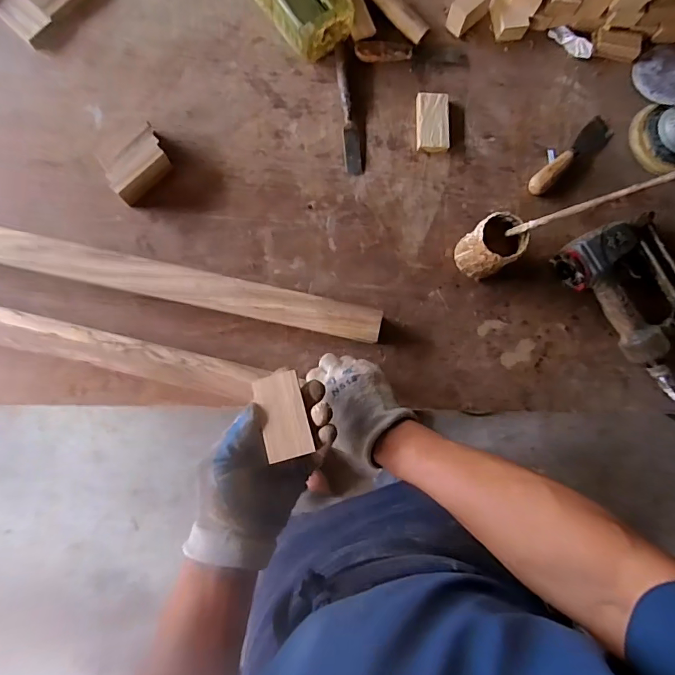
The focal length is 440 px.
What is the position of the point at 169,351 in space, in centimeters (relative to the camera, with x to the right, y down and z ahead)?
(-21.1, 1.8, 55.5)

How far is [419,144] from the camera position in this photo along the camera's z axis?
0.646 metres

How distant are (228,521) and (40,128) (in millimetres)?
586

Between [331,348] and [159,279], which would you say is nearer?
[159,279]

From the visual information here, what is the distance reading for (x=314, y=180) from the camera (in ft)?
2.076

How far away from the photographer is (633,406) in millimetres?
647

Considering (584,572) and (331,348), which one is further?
(331,348)

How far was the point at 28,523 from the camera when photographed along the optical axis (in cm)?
123.5

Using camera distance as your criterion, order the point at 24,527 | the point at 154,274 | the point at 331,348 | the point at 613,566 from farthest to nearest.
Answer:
1. the point at 24,527
2. the point at 331,348
3. the point at 154,274
4. the point at 613,566

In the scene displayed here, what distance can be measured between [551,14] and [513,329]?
464mm

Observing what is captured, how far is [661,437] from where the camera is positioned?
1492 mm

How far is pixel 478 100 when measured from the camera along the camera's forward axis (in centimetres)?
65.9

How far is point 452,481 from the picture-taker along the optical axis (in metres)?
0.421

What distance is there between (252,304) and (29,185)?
344 millimetres

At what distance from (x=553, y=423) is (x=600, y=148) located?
1.022m

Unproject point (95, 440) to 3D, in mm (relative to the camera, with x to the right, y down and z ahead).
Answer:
(-698, 295, 1274)

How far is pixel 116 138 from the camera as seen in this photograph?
22.57 inches

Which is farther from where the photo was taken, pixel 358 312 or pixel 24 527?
pixel 24 527

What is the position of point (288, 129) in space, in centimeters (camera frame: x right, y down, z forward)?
(-7.0, -29.8, 63.5)

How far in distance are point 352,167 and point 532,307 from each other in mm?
330

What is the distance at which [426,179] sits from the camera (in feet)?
2.128

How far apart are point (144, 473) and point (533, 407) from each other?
1.117 m

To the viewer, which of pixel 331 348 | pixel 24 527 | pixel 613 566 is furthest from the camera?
pixel 24 527
